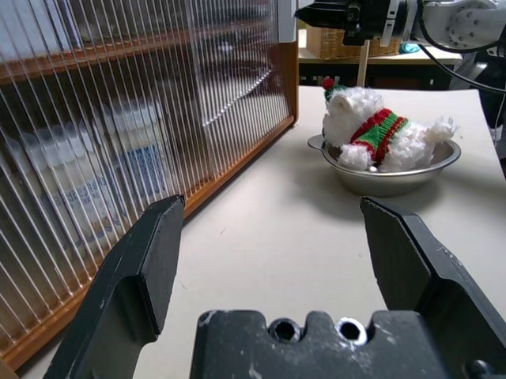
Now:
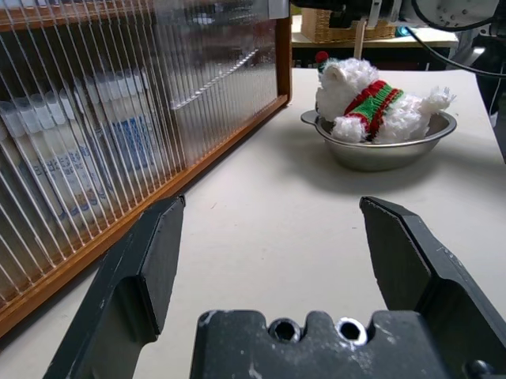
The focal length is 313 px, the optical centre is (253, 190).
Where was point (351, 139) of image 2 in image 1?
[357, 167]
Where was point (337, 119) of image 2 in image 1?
[343, 147]
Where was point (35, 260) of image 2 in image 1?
[53, 288]
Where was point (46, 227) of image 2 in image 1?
[63, 254]
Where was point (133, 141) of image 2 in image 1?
[146, 168]
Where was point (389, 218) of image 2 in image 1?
on the gripper
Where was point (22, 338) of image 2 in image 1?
[38, 364]
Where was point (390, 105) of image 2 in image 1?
[395, 134]
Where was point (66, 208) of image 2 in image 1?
[83, 236]
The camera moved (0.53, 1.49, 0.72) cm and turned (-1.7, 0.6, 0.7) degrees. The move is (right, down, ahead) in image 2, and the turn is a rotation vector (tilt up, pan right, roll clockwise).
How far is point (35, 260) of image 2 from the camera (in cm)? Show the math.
Same point in image 1: (53, 288)
Lens distortion: small
Without the rotation = (53, 288) rotated by (1.7, -0.6, -0.7) degrees = (51, 281)
Shift in y = 281 - 260 = 21 px
Pixels from centre = 281 - 190 = 91 px
Depth = (focal length * move down - pixels from centre * move ahead) / shift = (313 * 1.49 - 91 * 0.72) / 21 = (466.37 - 65.52) / 21 = 400.85 / 21 = 19.1 cm
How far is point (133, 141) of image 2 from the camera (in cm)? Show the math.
Same point in image 1: (146, 168)
Lens distortion: small
Without the rotation = (146, 168) rotated by (1.7, -0.6, -0.7) degrees = (142, 160)
Shift in y = 160 - 141 = 19 px
Pixels from centre = 160 - 190 = -30 px
Depth = (focal length * move down - pixels from centre * move ahead) / shift = (313 * 1.49 - (-30) * 0.72) / 19 = (466.37 - (-21.6)) / 19 = 487.97 / 19 = 25.7 cm
